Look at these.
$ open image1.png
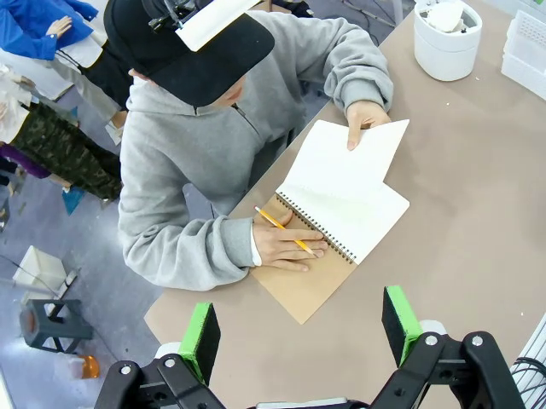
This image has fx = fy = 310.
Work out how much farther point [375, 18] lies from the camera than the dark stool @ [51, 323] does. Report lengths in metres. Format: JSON {"answer_m": 0.388}
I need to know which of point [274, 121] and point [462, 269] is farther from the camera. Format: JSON {"answer": "point [274, 121]"}
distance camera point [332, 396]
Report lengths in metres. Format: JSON {"answer_m": 0.442}
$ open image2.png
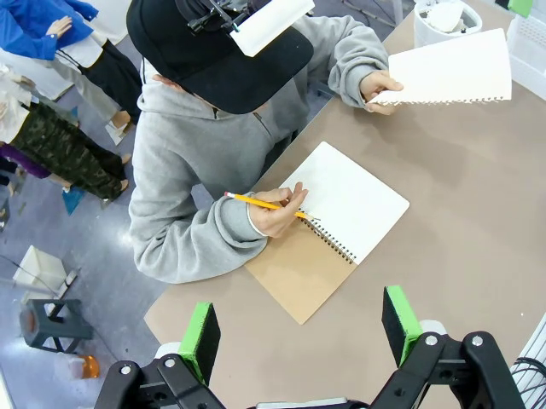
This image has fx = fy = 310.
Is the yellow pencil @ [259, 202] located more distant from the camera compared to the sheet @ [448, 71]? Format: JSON {"answer": true}
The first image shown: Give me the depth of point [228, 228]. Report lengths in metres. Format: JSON {"answer_m": 0.520}
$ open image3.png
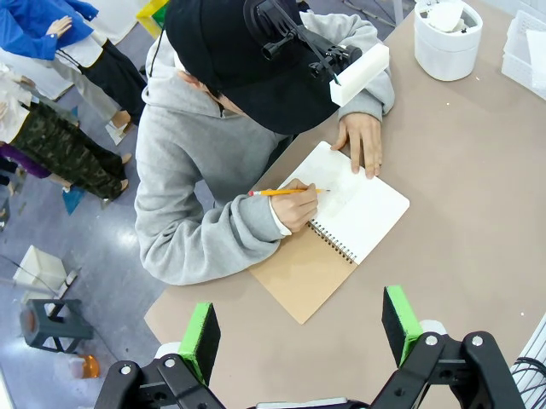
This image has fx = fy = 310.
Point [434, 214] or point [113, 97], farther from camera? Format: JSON {"answer": "point [113, 97]"}
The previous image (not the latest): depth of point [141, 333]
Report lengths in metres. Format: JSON {"answer_m": 1.580}
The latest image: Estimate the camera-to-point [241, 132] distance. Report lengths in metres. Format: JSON {"answer_m": 0.572}
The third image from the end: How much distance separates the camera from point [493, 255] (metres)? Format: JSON {"answer_m": 0.425}
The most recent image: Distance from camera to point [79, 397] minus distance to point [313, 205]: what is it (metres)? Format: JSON {"answer_m": 1.048}
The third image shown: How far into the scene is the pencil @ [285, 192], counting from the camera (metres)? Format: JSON {"answer_m": 0.488}
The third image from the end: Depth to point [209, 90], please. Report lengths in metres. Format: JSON {"answer_m": 0.343}
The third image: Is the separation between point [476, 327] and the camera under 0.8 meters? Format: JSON {"answer": true}
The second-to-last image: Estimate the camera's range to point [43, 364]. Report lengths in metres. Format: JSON {"answer_m": 1.752}
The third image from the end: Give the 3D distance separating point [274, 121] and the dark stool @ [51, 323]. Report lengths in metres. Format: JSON {"answer_m": 1.786}
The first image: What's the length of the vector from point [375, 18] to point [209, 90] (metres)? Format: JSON {"answer_m": 2.083}
